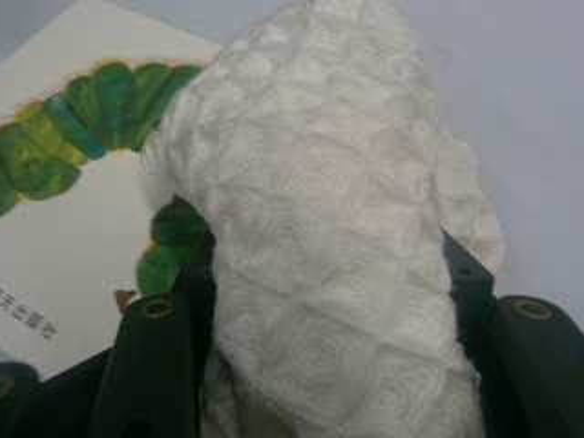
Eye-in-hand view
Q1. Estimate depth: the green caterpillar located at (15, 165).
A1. 5.2 inches

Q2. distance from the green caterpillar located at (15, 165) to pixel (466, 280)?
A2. 5.5 inches

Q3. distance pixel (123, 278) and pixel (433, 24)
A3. 6.7 inches

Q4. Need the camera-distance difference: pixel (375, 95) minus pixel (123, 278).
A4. -1.4 inches

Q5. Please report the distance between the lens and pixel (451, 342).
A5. 2.5 inches

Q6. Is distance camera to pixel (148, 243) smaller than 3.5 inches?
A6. no

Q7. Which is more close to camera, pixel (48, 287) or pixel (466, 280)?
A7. pixel (466, 280)

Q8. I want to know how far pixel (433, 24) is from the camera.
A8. 7.2 inches

